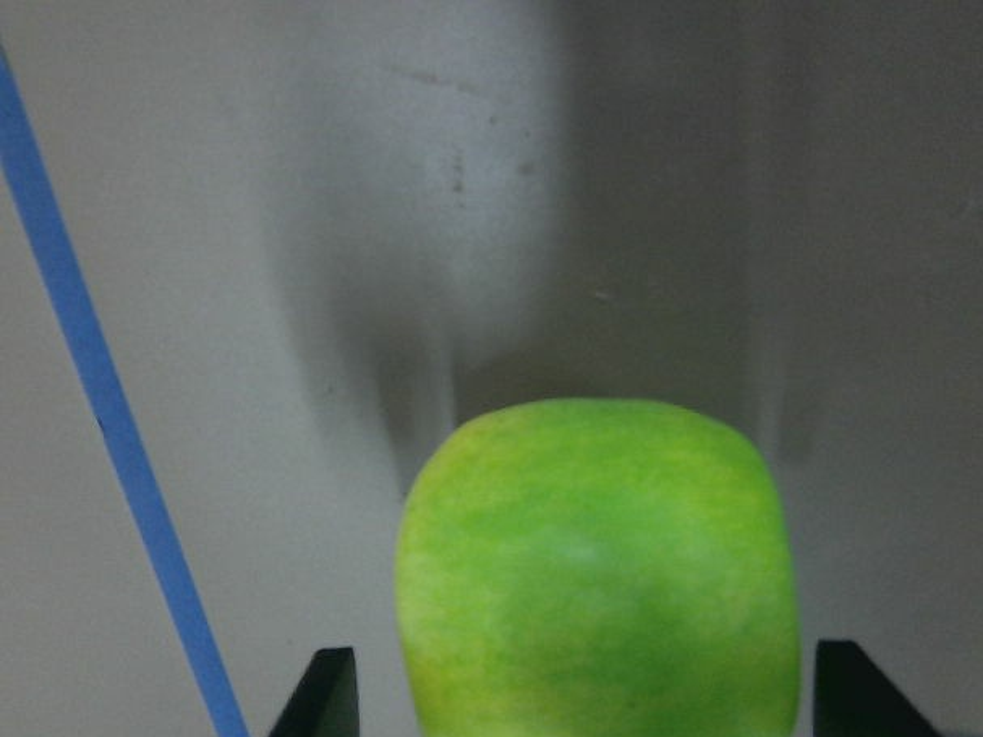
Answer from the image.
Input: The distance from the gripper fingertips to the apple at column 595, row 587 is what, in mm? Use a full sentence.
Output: The gap between the jaw tips and the apple at column 595, row 587 is about 58 millimetres.
